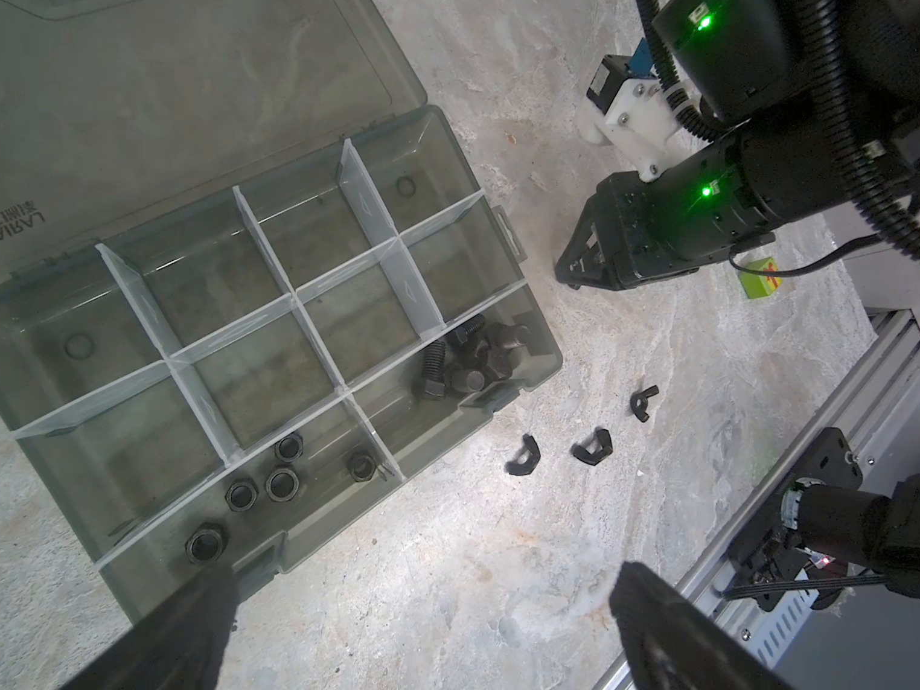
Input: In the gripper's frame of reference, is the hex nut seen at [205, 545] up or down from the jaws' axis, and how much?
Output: The gripper should go 0.131 meters down.
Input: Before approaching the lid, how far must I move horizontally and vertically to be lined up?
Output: Slide 0.219 meters left and 0.105 meters up.
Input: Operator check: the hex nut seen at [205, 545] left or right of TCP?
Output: Easy: left.
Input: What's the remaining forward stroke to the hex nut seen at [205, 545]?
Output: 0.111 meters forward.
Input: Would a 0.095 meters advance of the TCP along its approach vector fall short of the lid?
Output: yes
